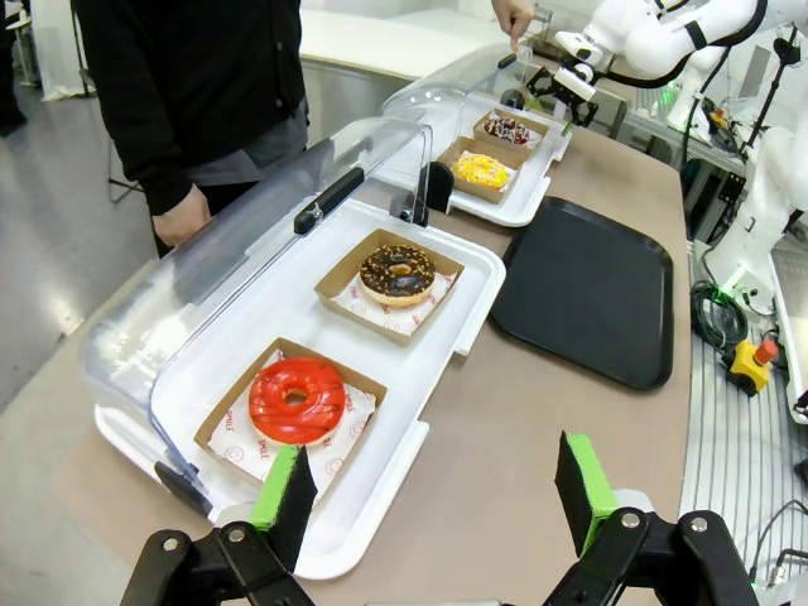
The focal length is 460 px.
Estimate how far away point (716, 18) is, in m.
0.539
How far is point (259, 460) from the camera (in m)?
0.403
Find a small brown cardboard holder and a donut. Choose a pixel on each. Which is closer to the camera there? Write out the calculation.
Small brown cardboard holder: pixel (337, 278), depth ≈ 54.7 cm
Donut: pixel (298, 392), depth ≈ 42.7 cm
Depths: 42.7 < 54.7
Closer to the camera: donut
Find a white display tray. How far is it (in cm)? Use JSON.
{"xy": [279, 306], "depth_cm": 53.2}
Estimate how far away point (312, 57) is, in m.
1.218
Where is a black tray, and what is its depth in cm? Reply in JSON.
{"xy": [587, 289], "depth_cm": 62.1}
